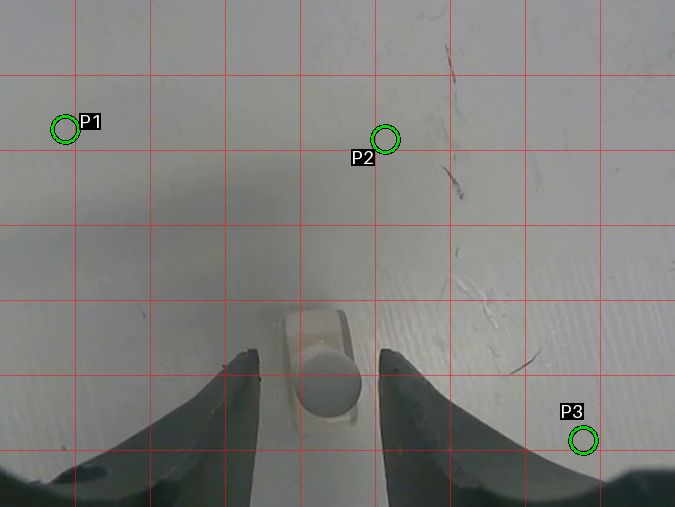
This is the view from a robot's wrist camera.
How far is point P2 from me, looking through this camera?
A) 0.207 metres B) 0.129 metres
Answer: A
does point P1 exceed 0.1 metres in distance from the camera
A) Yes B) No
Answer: A
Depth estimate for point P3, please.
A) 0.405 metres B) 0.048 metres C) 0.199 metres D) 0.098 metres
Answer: C
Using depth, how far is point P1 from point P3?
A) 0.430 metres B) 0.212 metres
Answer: B
